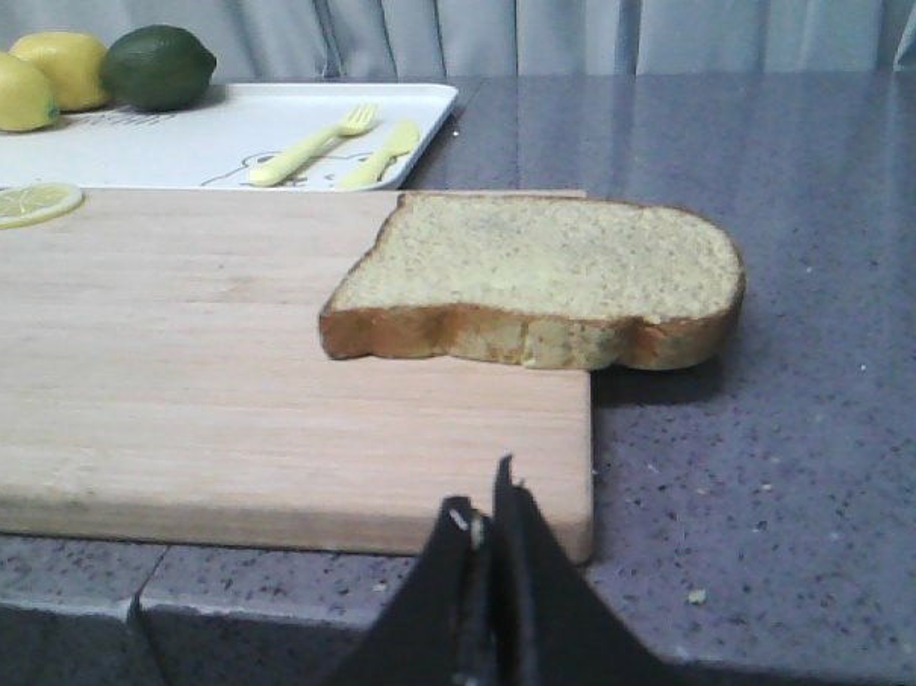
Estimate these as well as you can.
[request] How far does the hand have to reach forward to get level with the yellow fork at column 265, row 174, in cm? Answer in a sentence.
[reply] The approach depth from the fingertips to the yellow fork at column 265, row 174 is about 36.5 centimetres.
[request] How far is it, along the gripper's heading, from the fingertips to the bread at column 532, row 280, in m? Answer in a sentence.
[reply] Measured along the approach axis, the fingertips are short of the bread at column 532, row 280 by 0.156 metres.
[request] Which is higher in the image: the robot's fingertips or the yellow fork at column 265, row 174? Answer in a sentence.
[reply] The yellow fork at column 265, row 174 is higher in the image.
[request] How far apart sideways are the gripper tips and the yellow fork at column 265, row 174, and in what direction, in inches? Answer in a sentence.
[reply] The left/right gap between the gripper fingers and the yellow fork at column 265, row 174 measures 5.2 inches to the left.
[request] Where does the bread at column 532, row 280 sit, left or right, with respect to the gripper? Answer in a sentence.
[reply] To grasp the bread at column 532, row 280, the jaws have to slide right.
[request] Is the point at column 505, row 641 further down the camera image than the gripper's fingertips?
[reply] Yes.
